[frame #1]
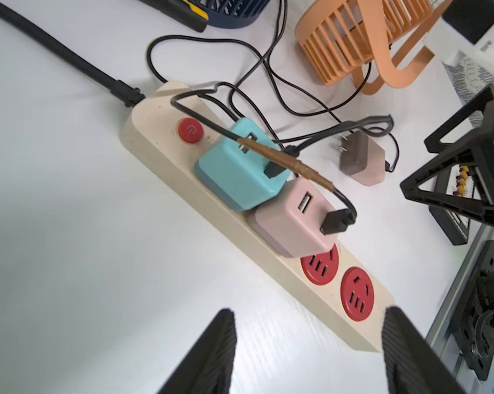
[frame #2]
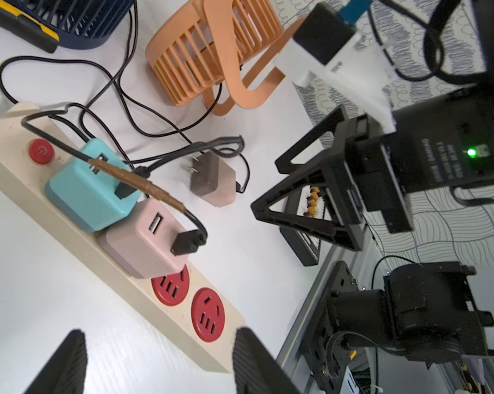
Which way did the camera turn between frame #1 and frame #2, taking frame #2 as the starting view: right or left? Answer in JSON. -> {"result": "left"}
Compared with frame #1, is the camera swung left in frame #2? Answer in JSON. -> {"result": "no"}
